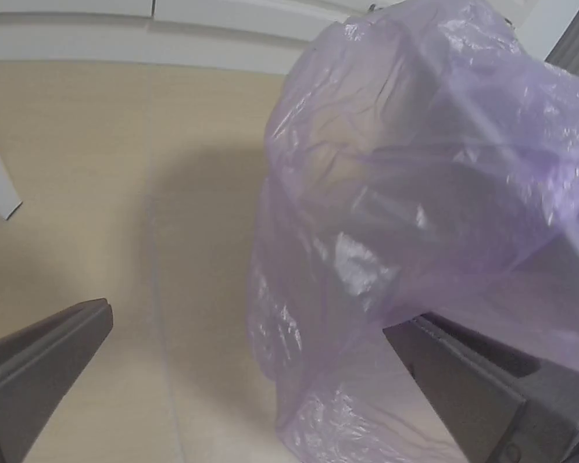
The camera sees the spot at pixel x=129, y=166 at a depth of 298 mm.
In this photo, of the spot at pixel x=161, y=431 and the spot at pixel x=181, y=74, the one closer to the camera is the spot at pixel x=161, y=431.
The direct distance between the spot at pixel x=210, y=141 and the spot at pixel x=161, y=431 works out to 314 mm.
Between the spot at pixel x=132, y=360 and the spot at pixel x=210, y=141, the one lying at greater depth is the spot at pixel x=210, y=141.
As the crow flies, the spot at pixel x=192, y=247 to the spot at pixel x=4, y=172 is 188 mm.
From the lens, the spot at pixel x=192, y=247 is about 286 mm away.
